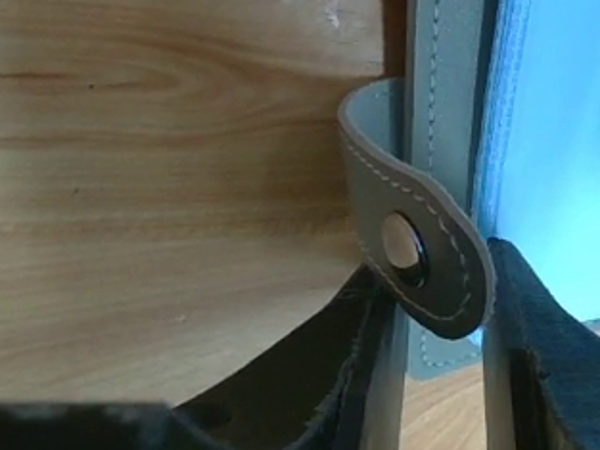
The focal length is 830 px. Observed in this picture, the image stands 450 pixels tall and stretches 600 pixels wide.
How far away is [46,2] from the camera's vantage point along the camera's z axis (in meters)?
0.116

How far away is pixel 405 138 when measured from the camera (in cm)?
13.5

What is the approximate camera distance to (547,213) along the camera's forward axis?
14.6cm

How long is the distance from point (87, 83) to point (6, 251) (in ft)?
0.095

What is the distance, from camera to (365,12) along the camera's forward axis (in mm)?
128

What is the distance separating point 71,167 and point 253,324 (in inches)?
1.70

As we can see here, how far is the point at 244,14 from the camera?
0.123m

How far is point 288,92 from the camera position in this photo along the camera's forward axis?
5.16 inches

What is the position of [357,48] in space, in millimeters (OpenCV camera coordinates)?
(9, -28, 130)

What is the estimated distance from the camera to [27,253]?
0.134m

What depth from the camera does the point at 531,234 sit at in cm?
14.8

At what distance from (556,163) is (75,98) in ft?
0.257

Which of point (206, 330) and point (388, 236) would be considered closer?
point (388, 236)

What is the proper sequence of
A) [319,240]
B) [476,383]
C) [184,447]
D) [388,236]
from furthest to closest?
[476,383]
[319,240]
[388,236]
[184,447]

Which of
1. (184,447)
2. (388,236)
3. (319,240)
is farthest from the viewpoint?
(319,240)

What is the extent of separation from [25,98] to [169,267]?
35 millimetres

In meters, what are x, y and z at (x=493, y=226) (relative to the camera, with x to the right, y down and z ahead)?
(0.034, 0.000, 0.143)

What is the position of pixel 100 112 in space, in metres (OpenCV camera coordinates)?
(-0.028, -0.017, 0.125)

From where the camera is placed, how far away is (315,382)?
3.35 inches

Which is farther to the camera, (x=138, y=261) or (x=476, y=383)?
(x=476, y=383)

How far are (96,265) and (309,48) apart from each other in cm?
4.7

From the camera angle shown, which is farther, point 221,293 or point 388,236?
point 221,293

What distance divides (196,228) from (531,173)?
57 millimetres
